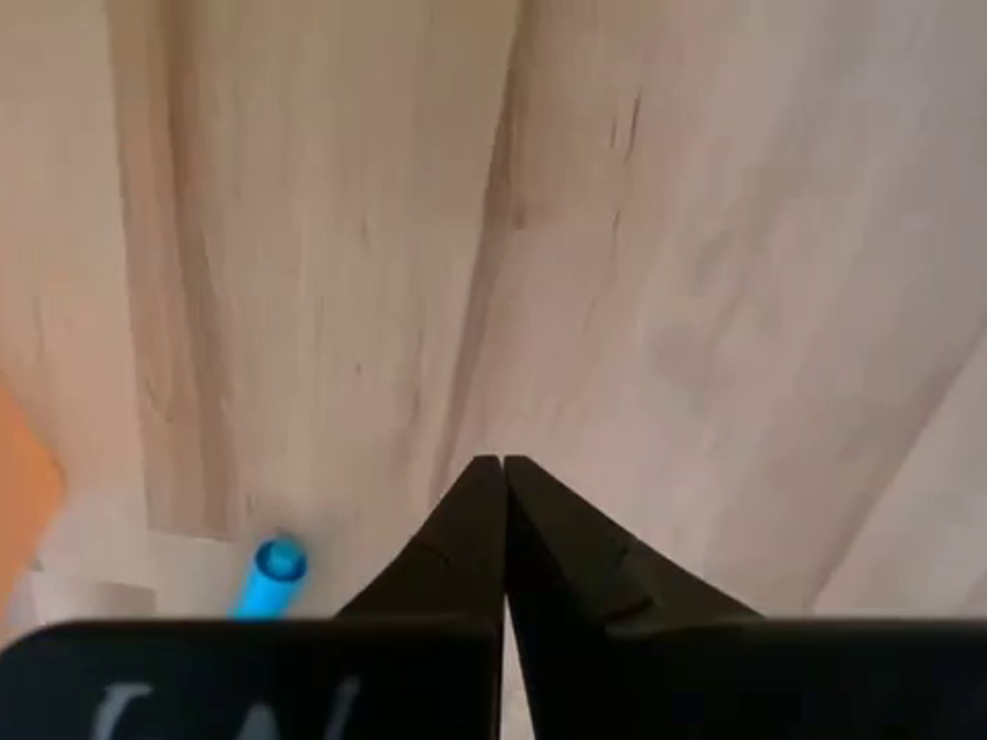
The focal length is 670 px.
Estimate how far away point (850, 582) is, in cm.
22.7
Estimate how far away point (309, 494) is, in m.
0.218
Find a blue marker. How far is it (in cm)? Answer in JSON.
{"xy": [278, 572], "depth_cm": 22.6}
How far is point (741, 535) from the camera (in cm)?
21.8
